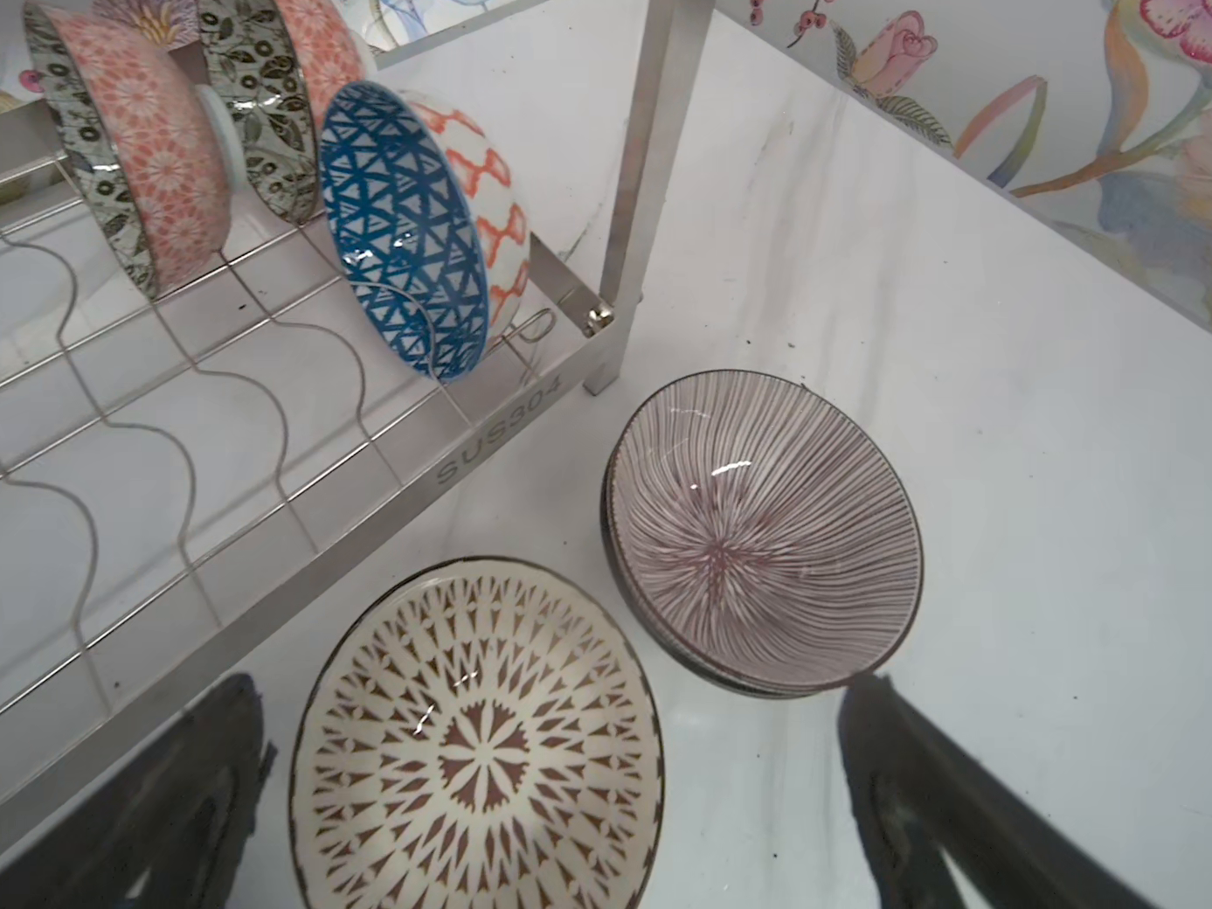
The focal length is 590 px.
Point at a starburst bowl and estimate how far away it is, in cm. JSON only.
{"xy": [476, 745], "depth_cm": 22.1}
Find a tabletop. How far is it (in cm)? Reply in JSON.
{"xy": [1083, 591], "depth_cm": 28.2}
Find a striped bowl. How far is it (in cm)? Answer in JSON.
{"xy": [767, 536], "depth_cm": 25.4}
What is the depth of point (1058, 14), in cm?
41.0
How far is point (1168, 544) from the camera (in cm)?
29.7
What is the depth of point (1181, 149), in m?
0.398
